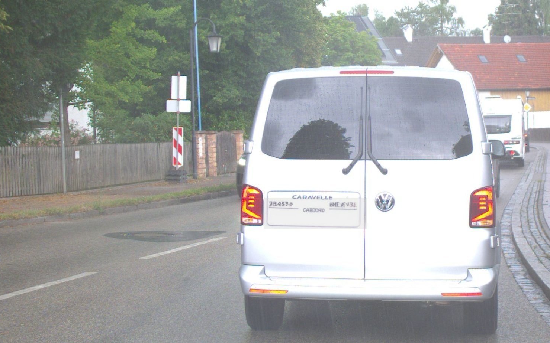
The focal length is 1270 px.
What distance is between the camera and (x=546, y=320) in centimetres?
1011

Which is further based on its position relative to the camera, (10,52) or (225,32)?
(225,32)

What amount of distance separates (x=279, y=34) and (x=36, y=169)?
1837cm

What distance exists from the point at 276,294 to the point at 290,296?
9 centimetres

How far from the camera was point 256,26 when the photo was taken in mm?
42747

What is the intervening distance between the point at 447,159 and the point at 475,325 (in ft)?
3.63

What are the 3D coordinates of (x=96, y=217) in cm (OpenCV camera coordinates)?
(-297, 77, 2128)

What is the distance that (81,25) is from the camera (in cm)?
2484

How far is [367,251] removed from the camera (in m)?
8.53

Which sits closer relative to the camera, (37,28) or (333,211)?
(333,211)

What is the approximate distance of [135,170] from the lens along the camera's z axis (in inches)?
1221

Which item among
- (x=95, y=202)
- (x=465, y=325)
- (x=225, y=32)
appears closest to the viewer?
(x=465, y=325)

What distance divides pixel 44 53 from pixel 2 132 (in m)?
1.96

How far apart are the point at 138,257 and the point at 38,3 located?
1083 centimetres

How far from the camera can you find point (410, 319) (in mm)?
8466

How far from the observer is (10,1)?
2257 cm

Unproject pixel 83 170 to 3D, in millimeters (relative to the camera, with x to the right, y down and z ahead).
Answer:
(-4158, -32, 27731)

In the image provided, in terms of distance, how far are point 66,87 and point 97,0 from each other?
224 cm

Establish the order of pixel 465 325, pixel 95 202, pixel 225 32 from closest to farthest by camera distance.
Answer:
pixel 465 325, pixel 95 202, pixel 225 32

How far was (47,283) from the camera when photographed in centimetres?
1252

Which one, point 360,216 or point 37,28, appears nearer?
point 360,216

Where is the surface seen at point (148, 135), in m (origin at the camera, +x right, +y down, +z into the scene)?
(-3.61, -1.03, 36.42)

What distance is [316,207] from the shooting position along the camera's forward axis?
8.64 m
